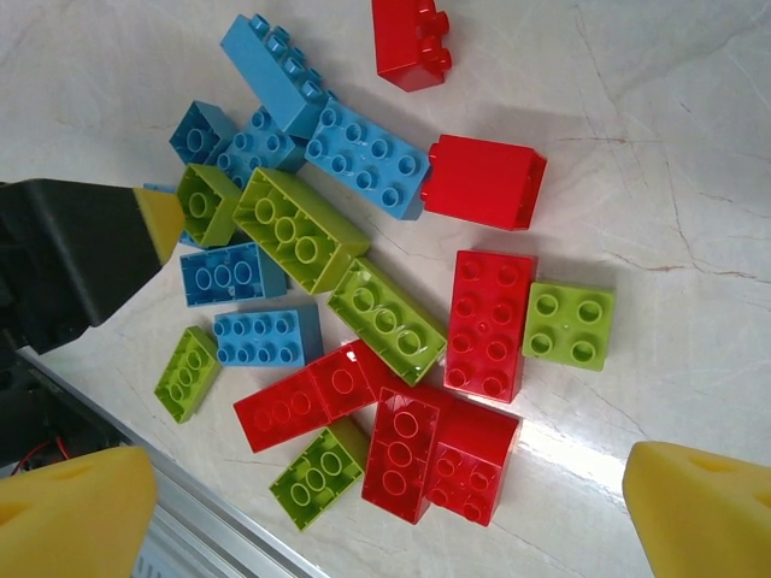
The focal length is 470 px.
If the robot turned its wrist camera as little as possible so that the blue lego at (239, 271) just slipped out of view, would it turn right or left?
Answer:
Right.
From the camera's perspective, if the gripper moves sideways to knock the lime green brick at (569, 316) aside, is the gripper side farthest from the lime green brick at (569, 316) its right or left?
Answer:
Left.
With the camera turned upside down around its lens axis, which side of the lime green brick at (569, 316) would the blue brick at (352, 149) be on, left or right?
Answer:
Right.
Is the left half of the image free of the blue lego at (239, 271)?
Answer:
No.
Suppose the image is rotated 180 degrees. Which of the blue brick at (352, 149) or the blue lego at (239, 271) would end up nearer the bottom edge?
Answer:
The blue brick.
